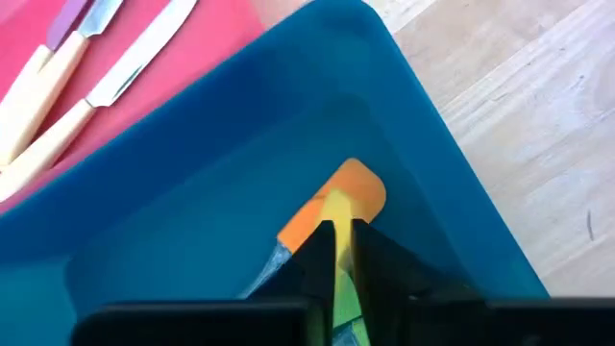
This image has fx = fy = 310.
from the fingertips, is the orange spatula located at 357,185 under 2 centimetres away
nope
